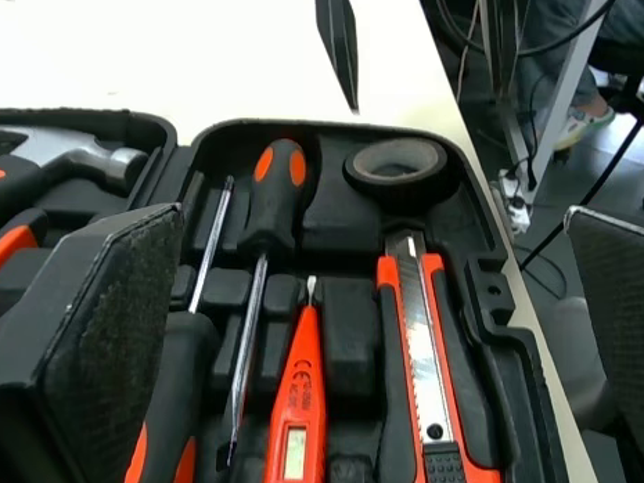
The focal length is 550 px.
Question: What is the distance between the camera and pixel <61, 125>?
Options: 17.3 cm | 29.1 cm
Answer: 29.1 cm

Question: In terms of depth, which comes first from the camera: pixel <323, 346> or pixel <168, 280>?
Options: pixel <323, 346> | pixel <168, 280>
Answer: pixel <168, 280>

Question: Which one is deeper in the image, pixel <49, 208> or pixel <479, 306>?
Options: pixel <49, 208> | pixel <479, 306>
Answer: pixel <49, 208>

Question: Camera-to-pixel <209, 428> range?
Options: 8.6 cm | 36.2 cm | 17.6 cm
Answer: 17.6 cm

